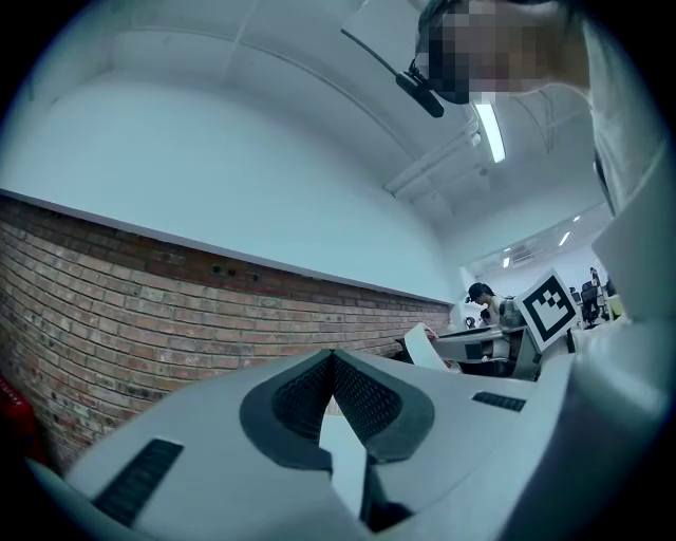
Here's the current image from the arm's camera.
I'm trying to figure out how much farther back the spot at [341, 237] is than the spot at [239, 260]. Any idea? -> Roughly 13.7 inches.
farther from camera: the spot at [315, 402] than the spot at [423, 152]? -> No.
Find the distance between the spot at [218, 298] and the camera. -> 24.9 inches or so.
How far away from the viewer does the spot at [370, 290] sit? -> About 51.7 inches from the camera.
From the camera, how far is the spot at [368, 375]? -> Roughly 2.9 inches from the viewpoint.
